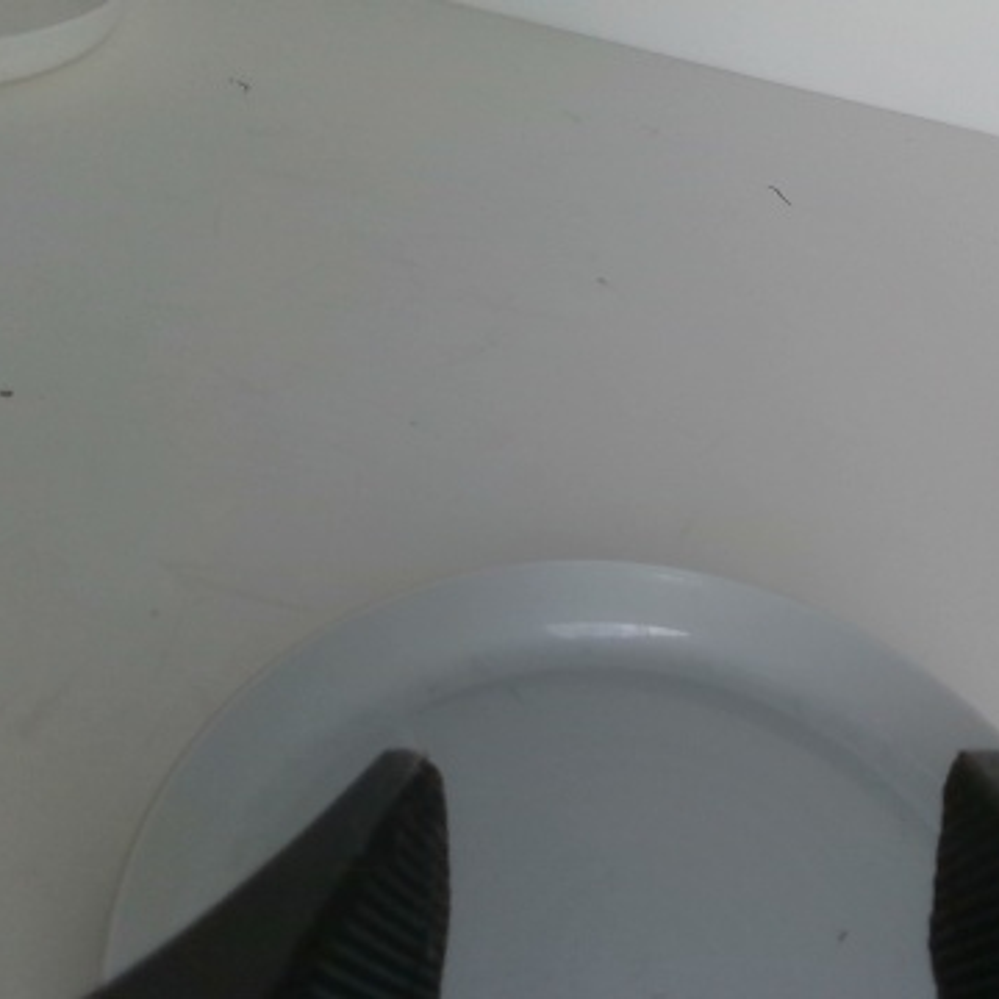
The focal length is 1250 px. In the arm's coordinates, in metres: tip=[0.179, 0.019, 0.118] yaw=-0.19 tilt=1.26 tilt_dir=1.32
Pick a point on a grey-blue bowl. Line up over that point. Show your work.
Grey-blue bowl: pixel (578, 778)
Going straight down, the gripper lands: below the picture
Gap right in the picture ≈ 0.002 m
Gap up in the picture ≈ 0.097 m
Picture right, in the arm's axes = (cos(yaw), sin(yaw)) = (cos(-0.19), sin(-0.19)) = (0.982, -0.189)
Picture up, in the arm's axes = (-sin(yaw), cos(yaw)) = (0.189, 0.982)
Move = gap right · picture right + gap up · picture up = 0.002 · (0.982, -0.189) + 0.097 · (0.189, 0.982) = (0.020, 0.095) m
Target = tip + move = (0.179, 0.019) + (0.020, 0.095) = (0.199, 0.114) m
Length of the move = √(0.020² + 0.095²) = 0.097 m
Lined up before moving (within 0.02 m)? 0.097 ≥ 0.02, so no
